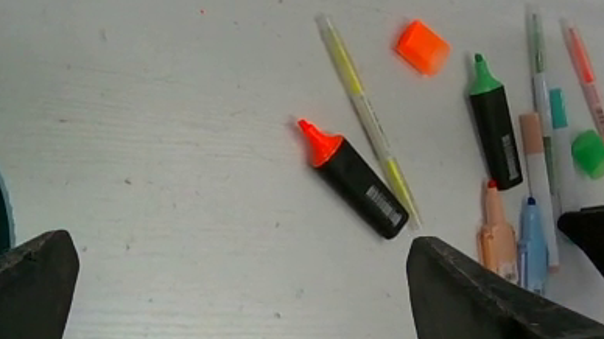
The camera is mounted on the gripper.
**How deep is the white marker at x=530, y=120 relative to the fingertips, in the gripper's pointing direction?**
24.2 cm.

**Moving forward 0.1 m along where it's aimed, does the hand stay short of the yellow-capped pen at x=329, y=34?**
Yep.

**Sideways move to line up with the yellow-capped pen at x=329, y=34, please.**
Right: 4.7 cm.

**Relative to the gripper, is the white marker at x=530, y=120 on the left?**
Nope.

